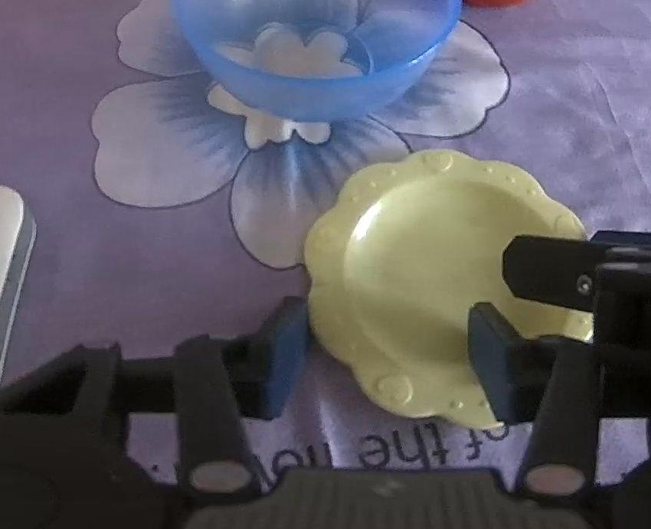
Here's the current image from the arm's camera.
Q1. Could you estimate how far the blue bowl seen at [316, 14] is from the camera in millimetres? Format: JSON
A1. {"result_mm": 239}

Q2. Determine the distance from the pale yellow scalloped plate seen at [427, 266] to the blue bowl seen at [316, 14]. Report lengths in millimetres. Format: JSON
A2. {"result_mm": 131}

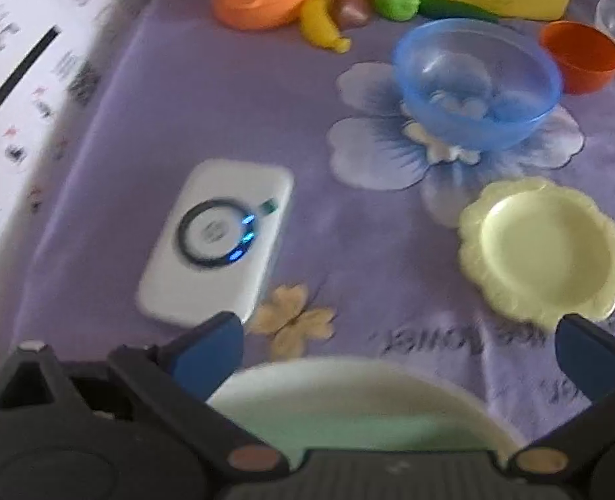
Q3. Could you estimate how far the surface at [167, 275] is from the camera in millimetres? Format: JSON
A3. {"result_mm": 240}

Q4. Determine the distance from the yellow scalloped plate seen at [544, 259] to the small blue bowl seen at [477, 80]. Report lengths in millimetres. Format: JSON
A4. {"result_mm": 154}

